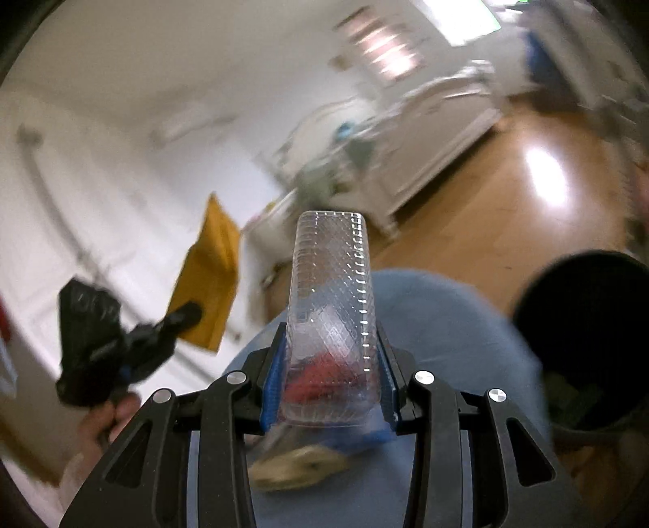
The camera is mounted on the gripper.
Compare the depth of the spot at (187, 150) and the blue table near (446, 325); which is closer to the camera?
blue table near (446, 325)
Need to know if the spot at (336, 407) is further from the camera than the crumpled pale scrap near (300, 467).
no
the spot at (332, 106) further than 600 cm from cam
no
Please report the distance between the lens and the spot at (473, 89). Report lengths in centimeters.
142
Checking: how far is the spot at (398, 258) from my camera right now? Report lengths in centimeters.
145
